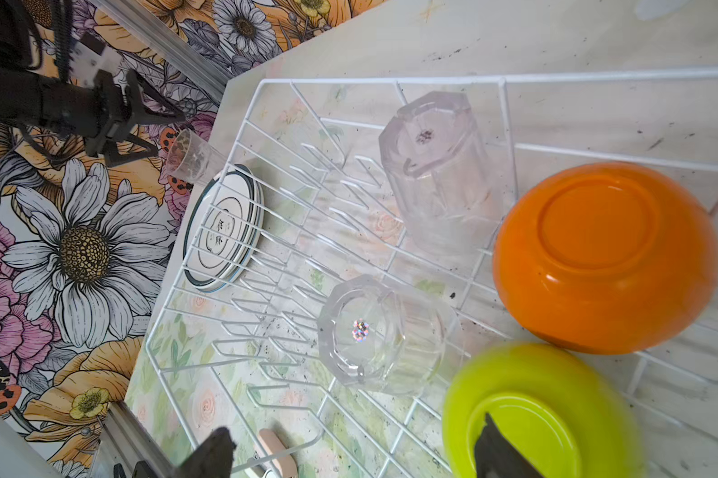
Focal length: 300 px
Query: Does hugging the left side of the frame give more or less clearance from the orange bowl at (604,255) than hugging the right side?
[a] more
[b] less
Result: a
Query: Which half of the photo, right or left, would you crop off to keep the part of the lime-green bowl at (548,434)?
[a] left
[b] right
Result: a
